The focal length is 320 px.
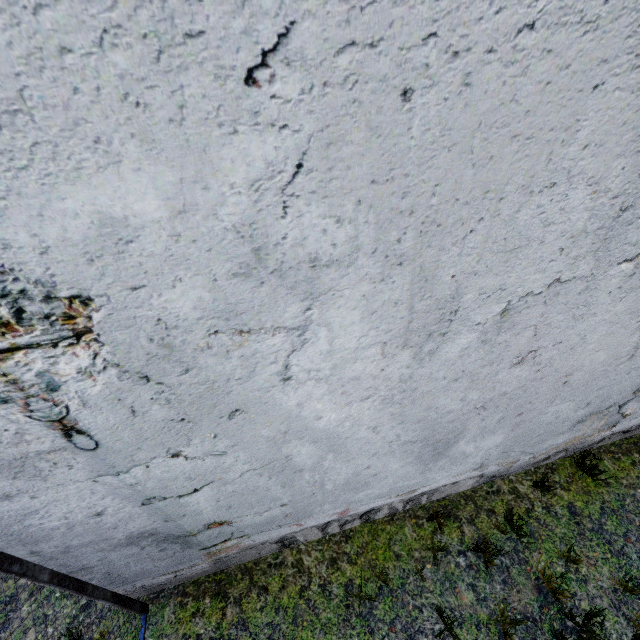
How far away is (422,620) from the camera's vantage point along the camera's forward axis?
11.4ft

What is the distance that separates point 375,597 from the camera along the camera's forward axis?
3408 mm

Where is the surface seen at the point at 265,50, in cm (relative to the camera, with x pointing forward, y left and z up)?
(98, 17, 83)

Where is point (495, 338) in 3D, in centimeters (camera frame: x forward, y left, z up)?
(227, -124, -13)

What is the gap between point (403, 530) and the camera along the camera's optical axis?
13.5 ft

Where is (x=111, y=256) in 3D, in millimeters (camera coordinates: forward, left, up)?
(1254, 817, 249)

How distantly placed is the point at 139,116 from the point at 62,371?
1231 millimetres

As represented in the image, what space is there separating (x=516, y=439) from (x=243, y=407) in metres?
3.26

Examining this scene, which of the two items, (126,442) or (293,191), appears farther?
(126,442)

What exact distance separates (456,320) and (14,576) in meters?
3.59

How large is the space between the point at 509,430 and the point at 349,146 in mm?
3453

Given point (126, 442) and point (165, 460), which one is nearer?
point (126, 442)

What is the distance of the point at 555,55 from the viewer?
1.19 metres

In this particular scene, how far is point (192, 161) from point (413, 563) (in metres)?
4.69

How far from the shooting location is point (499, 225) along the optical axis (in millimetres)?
1635

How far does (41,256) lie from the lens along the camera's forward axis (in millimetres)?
1191

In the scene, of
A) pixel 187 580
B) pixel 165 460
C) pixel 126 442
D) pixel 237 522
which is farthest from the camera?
pixel 187 580

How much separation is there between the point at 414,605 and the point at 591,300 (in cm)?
367

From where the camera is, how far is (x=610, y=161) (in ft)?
5.10

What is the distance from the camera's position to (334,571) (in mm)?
3859

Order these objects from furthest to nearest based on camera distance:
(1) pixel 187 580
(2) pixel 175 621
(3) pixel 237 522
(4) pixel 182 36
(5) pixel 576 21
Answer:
1. (1) pixel 187 580
2. (2) pixel 175 621
3. (3) pixel 237 522
4. (5) pixel 576 21
5. (4) pixel 182 36

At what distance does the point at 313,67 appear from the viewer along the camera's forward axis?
1.04 meters

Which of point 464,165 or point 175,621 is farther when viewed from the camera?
point 175,621
